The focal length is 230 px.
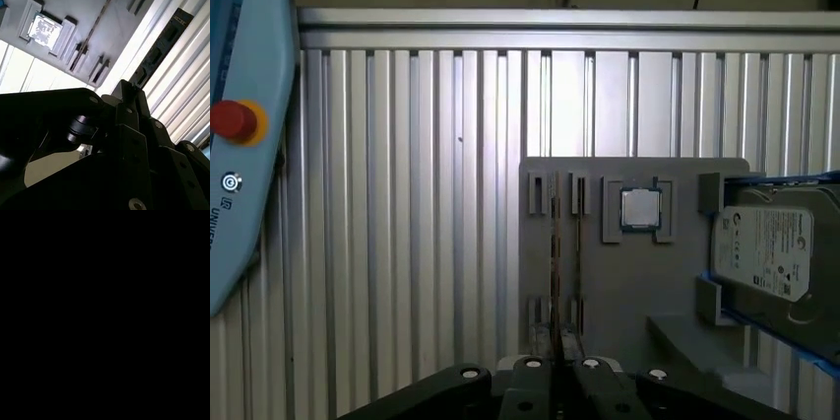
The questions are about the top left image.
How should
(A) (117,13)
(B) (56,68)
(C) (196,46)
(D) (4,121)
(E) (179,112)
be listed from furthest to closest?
(E) (179,112), (B) (56,68), (C) (196,46), (A) (117,13), (D) (4,121)

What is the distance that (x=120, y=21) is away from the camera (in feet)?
1.018

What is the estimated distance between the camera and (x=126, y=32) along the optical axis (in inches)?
12.50

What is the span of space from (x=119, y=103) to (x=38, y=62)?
26.2 cm

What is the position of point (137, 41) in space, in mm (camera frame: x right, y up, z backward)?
(46, 90, -327)

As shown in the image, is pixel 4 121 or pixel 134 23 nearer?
pixel 4 121

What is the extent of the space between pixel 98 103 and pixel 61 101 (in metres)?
0.018

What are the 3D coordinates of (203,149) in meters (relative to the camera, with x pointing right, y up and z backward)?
(0.168, -0.076, -0.389)

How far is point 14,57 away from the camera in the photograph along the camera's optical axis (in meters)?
0.347

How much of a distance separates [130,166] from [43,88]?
0.319 m

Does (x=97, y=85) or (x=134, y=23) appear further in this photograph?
(x=97, y=85)

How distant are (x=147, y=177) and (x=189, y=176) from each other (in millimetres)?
19

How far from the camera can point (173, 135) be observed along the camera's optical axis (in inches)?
16.08

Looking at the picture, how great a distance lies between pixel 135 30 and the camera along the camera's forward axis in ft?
1.047

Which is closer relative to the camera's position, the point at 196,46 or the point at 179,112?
the point at 196,46

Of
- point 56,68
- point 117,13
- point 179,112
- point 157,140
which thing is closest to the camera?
point 157,140

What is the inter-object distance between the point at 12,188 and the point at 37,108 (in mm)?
30

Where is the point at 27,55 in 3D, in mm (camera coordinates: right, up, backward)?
(-112, 72, -345)

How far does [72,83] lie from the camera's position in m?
0.365

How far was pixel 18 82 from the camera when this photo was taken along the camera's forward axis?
1.209 ft

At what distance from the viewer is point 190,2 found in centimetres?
29.8

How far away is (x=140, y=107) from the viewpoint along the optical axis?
129 millimetres

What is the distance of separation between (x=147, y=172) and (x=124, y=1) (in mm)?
270
